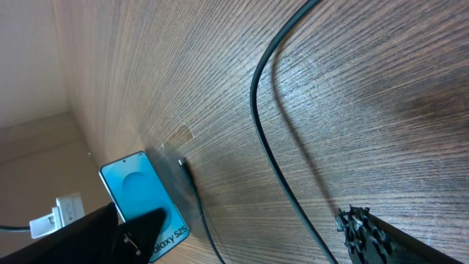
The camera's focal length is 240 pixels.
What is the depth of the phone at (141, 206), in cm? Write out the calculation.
Real size: about 6.5 cm
Edges: (122, 217), (166, 192)
Size in the image = sqrt((166 - 122)^2 + (217 - 192)^2) = 51 px
Distance from the camera = focal length * real size / size in the image = 240 * 6.5 / 51 = 30.6 cm
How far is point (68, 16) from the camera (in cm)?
41.1
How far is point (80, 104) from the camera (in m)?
0.647
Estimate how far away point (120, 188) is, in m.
0.317
